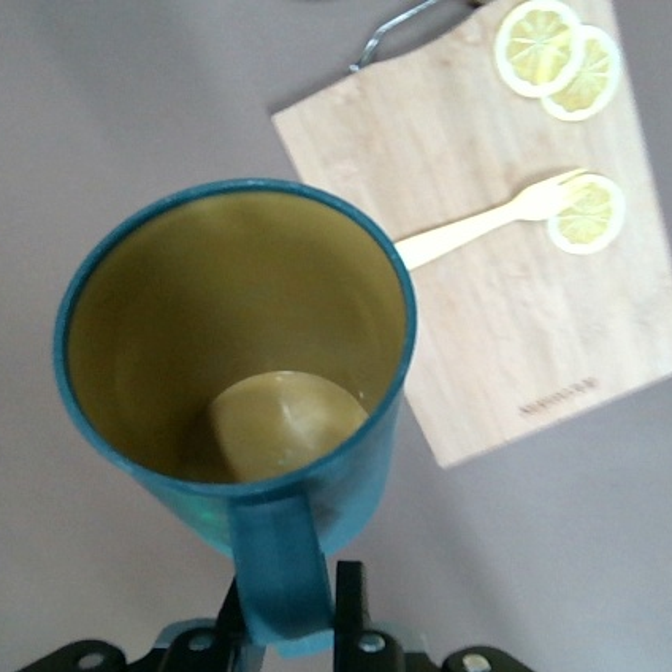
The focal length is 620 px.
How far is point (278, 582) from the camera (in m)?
0.121
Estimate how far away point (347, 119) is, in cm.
43.5
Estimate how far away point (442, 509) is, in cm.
59.7
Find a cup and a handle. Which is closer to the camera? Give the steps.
Cup: pixel (233, 341), depth ≈ 19.8 cm
Handle: pixel (282, 585), depth ≈ 12.1 cm
Compare the depths: 12.1 < 19.8
Closer to the camera: handle
